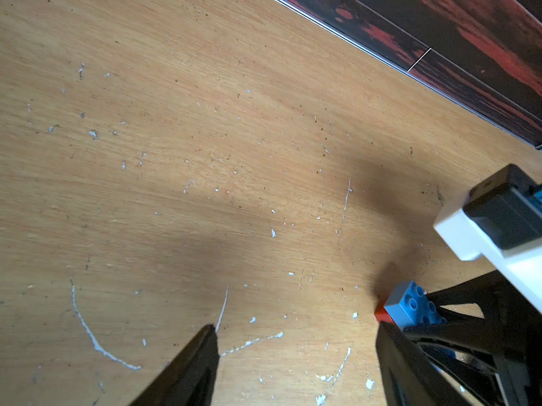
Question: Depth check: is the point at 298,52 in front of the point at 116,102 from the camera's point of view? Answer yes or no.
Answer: no

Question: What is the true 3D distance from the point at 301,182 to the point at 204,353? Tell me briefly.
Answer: Roughly 18.8 cm.

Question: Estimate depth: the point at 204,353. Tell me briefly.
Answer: Maybe 8.7 cm.

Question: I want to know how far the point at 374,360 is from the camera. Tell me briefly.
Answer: 20.2 cm or so.

